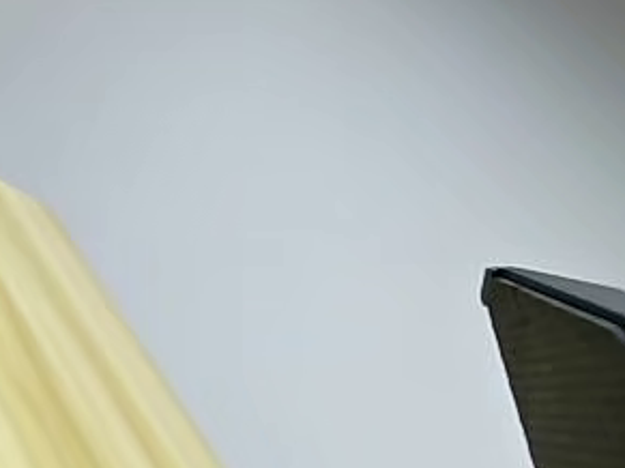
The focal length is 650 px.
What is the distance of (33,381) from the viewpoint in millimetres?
552

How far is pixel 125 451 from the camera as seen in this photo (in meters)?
0.61

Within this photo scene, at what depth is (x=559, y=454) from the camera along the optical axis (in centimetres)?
8.5

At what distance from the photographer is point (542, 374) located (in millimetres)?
89

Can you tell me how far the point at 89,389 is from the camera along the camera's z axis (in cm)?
63.4

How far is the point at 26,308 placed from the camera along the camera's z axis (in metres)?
0.64
